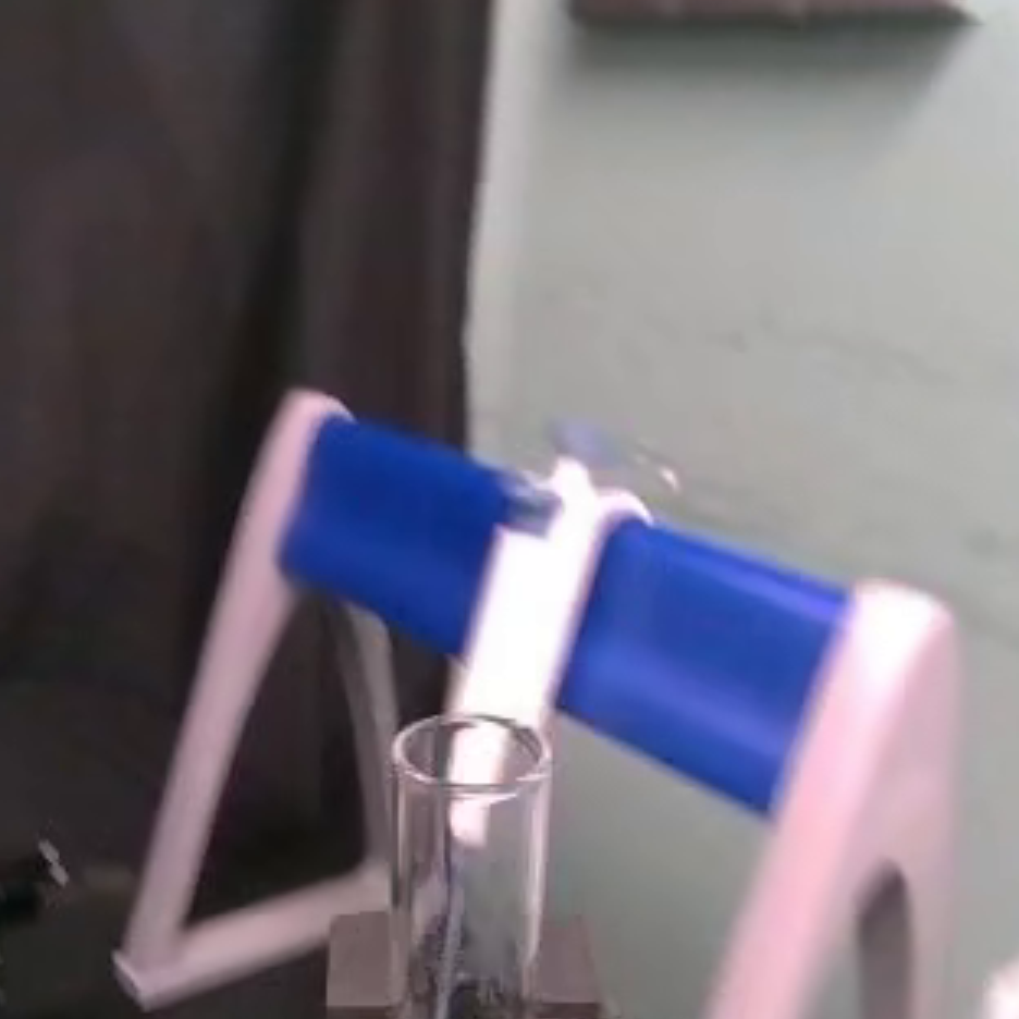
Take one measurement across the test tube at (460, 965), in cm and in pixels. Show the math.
True span ~ 1.5 cm
Opposite edges: (400, 965), (533, 965)
Apparent span = 533 - 400 = 133 px
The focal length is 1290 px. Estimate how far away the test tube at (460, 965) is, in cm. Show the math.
Distance = focal length * true span / apparent span = 1290 * 1.5 / 133 = 14.5 cm
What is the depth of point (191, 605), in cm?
92.8
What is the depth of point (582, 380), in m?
0.918
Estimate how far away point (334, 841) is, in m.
0.730
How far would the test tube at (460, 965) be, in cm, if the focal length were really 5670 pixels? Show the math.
Distance = focal length * true span / apparent span = 5670 * 1.5 / 133 = 63.9 cm
